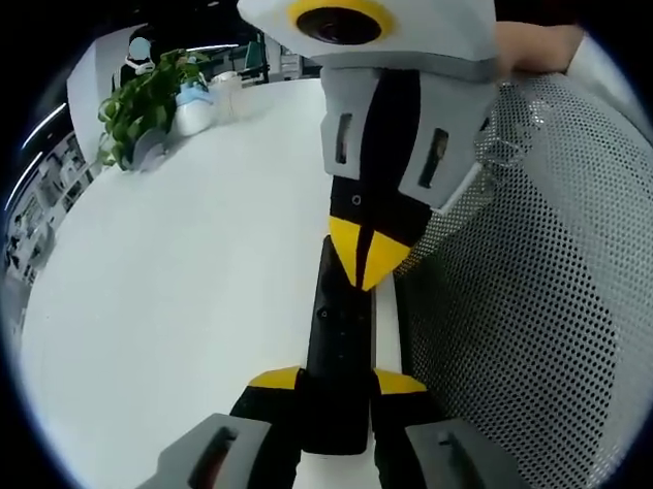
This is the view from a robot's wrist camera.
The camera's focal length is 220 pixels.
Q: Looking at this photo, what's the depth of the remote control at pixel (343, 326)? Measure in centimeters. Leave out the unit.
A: 11.9
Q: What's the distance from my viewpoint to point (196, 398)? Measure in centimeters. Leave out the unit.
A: 10.5
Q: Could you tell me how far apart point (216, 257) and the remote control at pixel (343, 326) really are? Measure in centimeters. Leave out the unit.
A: 13.3
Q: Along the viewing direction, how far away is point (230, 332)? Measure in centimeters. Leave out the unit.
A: 13.9
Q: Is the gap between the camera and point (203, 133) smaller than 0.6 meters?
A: Yes
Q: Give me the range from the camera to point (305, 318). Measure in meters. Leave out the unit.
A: 0.145
